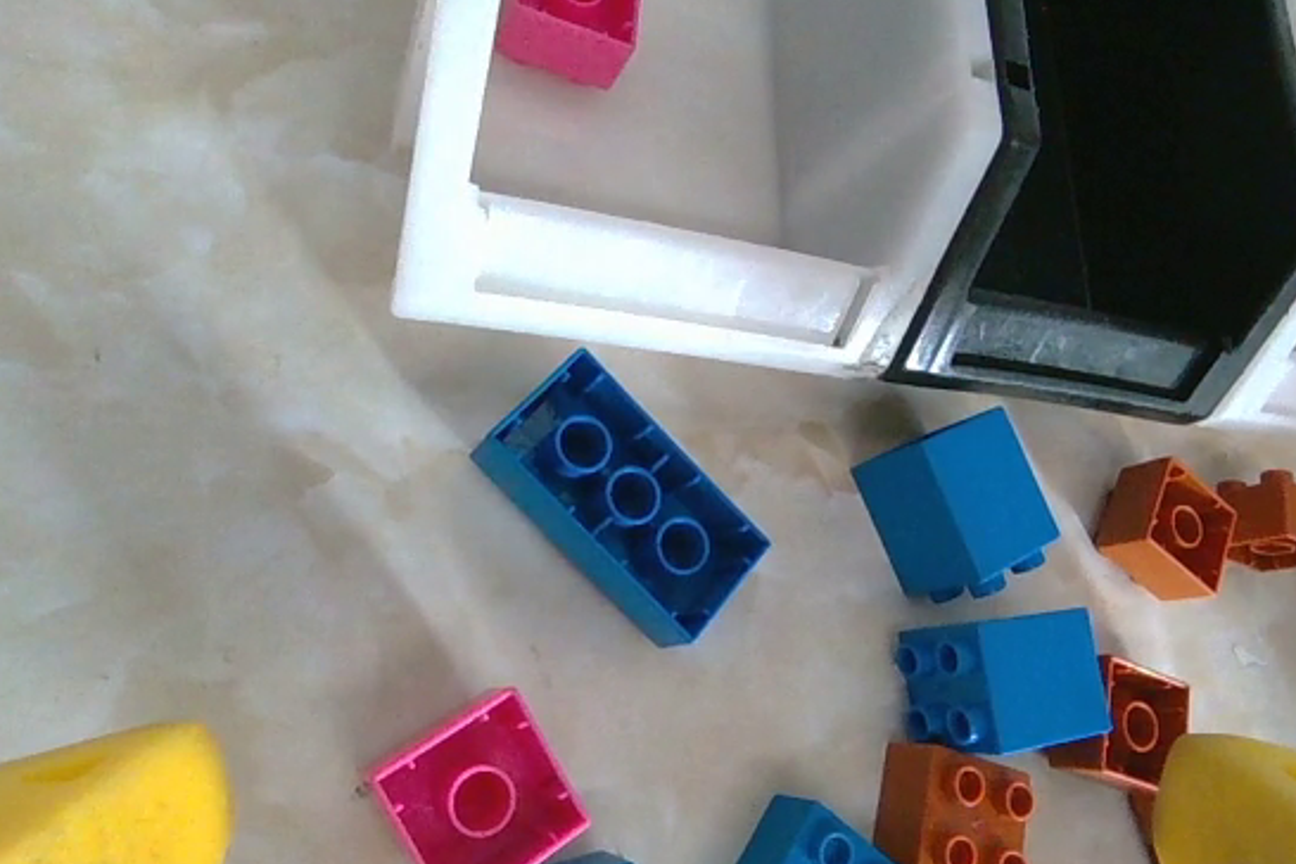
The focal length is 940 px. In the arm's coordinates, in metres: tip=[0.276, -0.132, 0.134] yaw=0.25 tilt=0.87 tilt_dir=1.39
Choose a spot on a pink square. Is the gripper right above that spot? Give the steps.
Pink square: pixel (475, 803)
Where the gripper would land: (455, 758)
Gap right in the picture ≈ 0.004 m
Gap up in the picture ≈ -0.008 m
Picture right, in the arm's axes = (cos(yaw), sin(yaw)) = (cos(0.25), sin(0.25)) = (0.969, 0.247)
Picture up, in the arm's axes = (-sin(yaw), cos(yaw)) = (-0.247, 0.969)
Move = gap right * picture right + gap up * picture up = 0.004 * (0.969, 0.247) + (-0.008) * (-0.247, 0.969) = (0.006, -0.007) m
New position = tip + move = (0.276, -0.132) + (0.006, -0.007) = (0.282, -0.139) m
Length of the move = sqrt(0.006^2 + (-0.007)^2) = 0.009 m
Lined up (within 0.02 m)? 0.009 < 0.02, so yes
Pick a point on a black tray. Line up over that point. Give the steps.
Black tray: pixel (1126, 96)
Where the gripper would land: (455, 758)
Gap right in the picture ≈ 0.202 m
Gap up in the picture ≈ 0.210 m
Picture right, in the arm's axes = (cos(yaw), sin(yaw)) = (cos(0.25), sin(0.25)) = (0.969, 0.247)
Picture up, in the arm's axes = (-sin(yaw), cos(yaw)) = (-0.247, 0.969)
Move = gap right * picture right + gap up * picture up = 0.202 * (0.969, 0.247) + 0.210 * (-0.247, 0.969) = (0.144, 0.253) m
New position = tip + move = (0.276, -0.132) + (0.144, 0.253) = (0.420, 0.121) m
Length of the move = sqrt(0.144^2 + 0.253^2) = 0.291 m
Lined up already (within 0.02 m)? 0.291 >= 0.02, so no
